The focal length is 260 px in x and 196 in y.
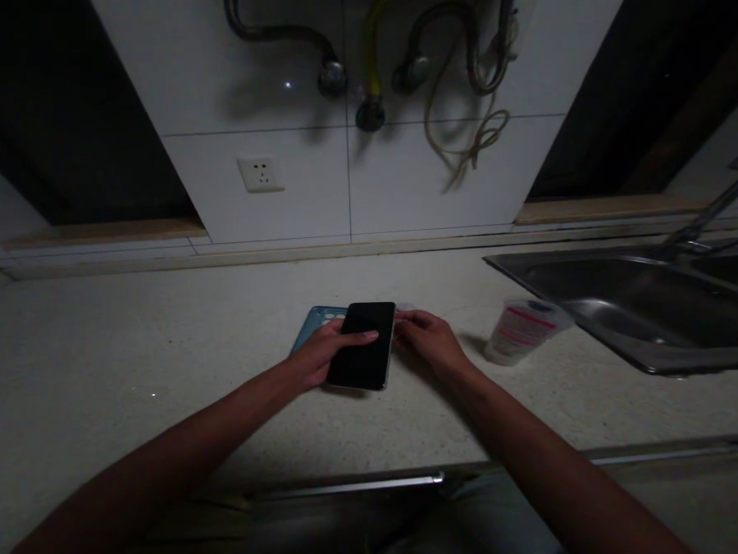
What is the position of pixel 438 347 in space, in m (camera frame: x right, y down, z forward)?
(0.085, 0.118, 0.327)

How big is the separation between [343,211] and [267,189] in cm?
18.6

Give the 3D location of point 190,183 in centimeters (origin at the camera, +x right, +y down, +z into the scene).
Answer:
(-38.7, -26.8, 51.8)

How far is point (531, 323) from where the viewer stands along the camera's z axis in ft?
1.07

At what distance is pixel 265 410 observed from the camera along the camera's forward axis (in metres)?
0.28

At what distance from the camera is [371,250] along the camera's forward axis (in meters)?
0.73

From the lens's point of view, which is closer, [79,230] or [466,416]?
[466,416]

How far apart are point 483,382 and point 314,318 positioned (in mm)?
288

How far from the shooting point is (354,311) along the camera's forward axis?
1.282ft

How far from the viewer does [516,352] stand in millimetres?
362

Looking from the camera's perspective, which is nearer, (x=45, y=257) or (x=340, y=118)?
(x=340, y=118)

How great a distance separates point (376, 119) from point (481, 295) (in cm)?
48.0

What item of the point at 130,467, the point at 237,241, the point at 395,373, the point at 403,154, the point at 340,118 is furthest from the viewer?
the point at 237,241

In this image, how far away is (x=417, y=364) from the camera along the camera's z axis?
35.6 centimetres

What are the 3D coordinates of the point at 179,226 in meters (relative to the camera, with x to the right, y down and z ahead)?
(-0.512, -0.181, 0.636)

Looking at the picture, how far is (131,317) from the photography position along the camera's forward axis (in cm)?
45.4

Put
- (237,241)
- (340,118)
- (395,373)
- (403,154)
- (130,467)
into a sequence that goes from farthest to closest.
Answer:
1. (237,241)
2. (403,154)
3. (340,118)
4. (395,373)
5. (130,467)

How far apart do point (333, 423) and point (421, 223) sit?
23.94 inches

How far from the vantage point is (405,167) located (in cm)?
59.6

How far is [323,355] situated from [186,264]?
1.862 ft

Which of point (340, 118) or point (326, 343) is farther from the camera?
point (340, 118)

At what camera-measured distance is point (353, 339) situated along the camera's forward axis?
0.32m

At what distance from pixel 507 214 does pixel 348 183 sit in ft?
1.44
